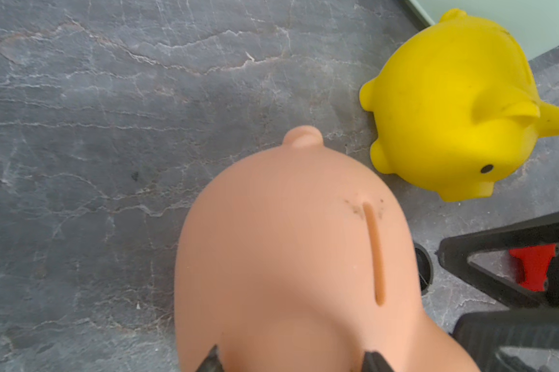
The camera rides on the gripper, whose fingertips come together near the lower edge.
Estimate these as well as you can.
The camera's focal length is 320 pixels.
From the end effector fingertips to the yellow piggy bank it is 165 mm.
